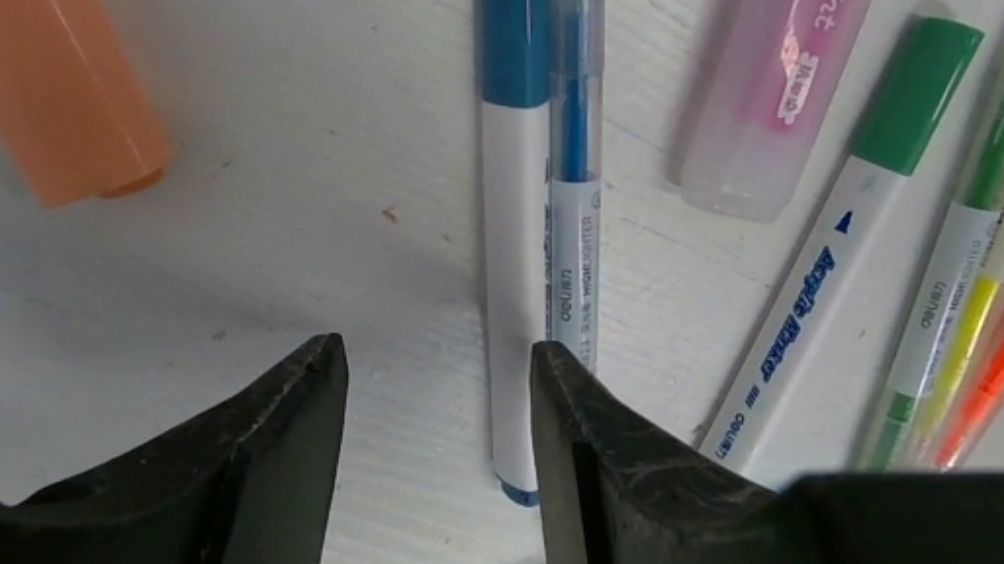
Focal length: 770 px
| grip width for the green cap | 13 mm |
